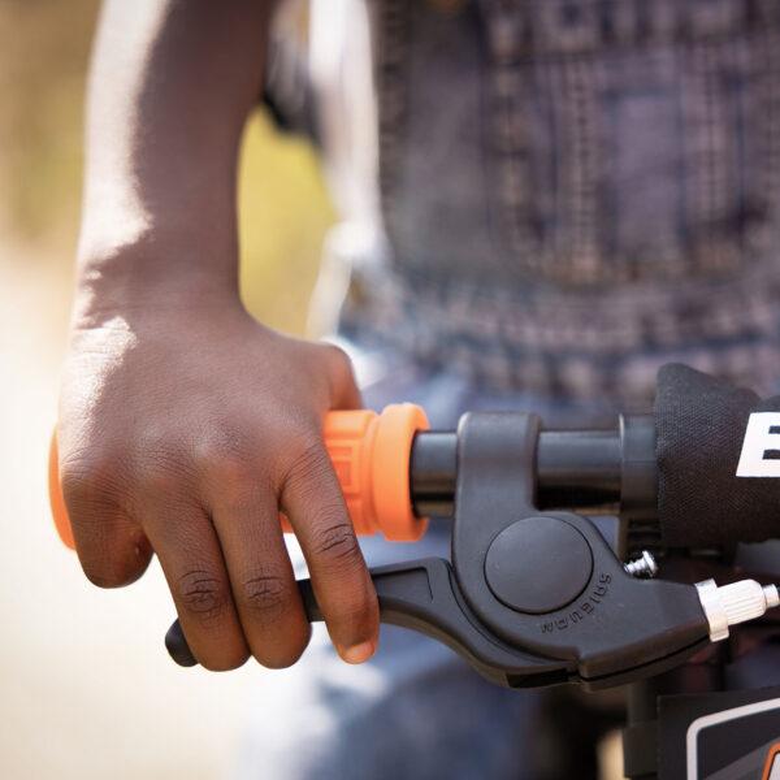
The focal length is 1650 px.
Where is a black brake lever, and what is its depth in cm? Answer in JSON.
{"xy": [427, 616], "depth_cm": 46.4}
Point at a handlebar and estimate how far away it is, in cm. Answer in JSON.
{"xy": [428, 471], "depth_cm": 48.3}
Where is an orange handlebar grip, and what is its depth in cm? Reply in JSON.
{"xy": [352, 463], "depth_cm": 48.6}
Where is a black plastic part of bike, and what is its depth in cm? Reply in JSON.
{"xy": [529, 581], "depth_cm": 45.7}
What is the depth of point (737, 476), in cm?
45.6
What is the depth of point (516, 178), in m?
0.69
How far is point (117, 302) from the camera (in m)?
0.52
